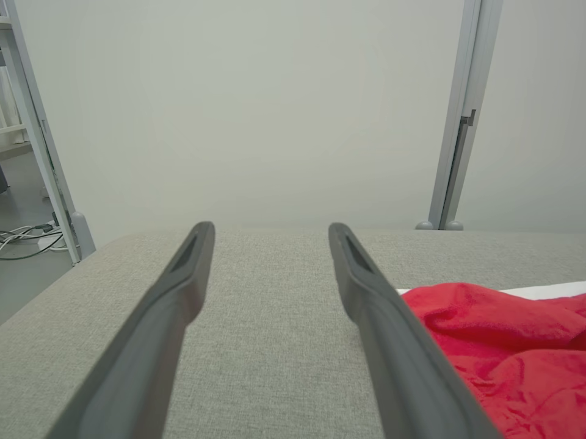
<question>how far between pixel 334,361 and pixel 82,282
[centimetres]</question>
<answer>32.7 centimetres</answer>
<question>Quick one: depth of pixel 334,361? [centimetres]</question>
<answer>24.5 centimetres</answer>
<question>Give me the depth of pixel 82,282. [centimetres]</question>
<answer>36.8 centimetres</answer>
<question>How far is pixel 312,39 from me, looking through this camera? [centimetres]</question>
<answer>59.4 centimetres</answer>
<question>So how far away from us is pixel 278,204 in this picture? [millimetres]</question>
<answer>765 millimetres</answer>
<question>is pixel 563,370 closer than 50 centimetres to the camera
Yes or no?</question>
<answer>yes</answer>
